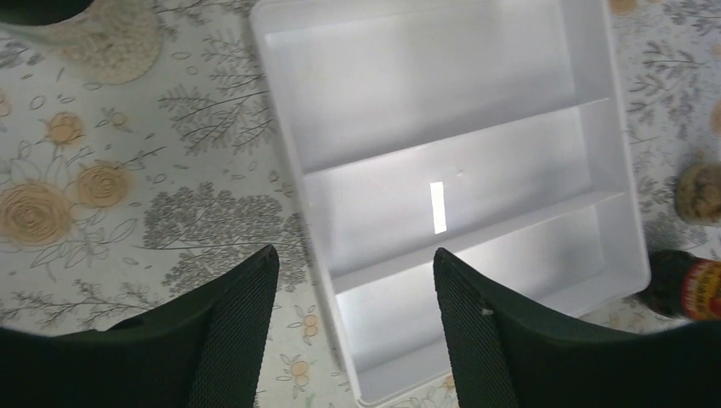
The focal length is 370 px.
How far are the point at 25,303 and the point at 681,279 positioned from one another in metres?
0.500

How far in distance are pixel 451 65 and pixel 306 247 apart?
18.2cm

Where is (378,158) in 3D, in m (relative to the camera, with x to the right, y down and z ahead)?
(0.012, -0.037, 0.276)

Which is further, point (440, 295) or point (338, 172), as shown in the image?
point (338, 172)

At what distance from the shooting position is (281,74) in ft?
0.832

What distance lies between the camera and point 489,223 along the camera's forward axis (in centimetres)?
30.7

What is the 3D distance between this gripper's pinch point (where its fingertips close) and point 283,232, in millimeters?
125

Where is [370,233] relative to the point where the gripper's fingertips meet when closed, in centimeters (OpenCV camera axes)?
(0.8, 0.0, 12.8)

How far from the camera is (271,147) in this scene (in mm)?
256

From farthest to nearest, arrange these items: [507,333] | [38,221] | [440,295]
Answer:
[38,221]
[440,295]
[507,333]

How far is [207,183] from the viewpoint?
246 mm

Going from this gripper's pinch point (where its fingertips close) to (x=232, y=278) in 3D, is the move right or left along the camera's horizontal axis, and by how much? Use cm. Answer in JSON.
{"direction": "left", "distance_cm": 3.6}

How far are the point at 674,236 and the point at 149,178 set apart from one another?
0.483m

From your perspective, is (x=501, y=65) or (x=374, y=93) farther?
(x=501, y=65)

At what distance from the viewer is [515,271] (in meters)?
0.317

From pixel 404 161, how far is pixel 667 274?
0.895 feet

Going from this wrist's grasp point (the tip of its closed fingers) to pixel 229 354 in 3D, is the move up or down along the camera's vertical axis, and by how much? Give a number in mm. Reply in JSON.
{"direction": "down", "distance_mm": 19}

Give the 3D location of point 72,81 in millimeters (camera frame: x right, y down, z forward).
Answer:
(-177, -78, 221)

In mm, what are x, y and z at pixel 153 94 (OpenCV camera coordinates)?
(-135, -73, 234)

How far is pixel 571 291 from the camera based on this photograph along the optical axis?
0.328 meters

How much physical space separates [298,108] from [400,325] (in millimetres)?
183

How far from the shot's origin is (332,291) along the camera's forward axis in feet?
0.759

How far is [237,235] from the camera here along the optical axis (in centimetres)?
25.3

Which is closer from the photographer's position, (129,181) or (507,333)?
(507,333)

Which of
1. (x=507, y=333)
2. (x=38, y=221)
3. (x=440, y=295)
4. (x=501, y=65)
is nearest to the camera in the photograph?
(x=507, y=333)

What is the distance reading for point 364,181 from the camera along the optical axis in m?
0.273

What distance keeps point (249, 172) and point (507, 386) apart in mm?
216
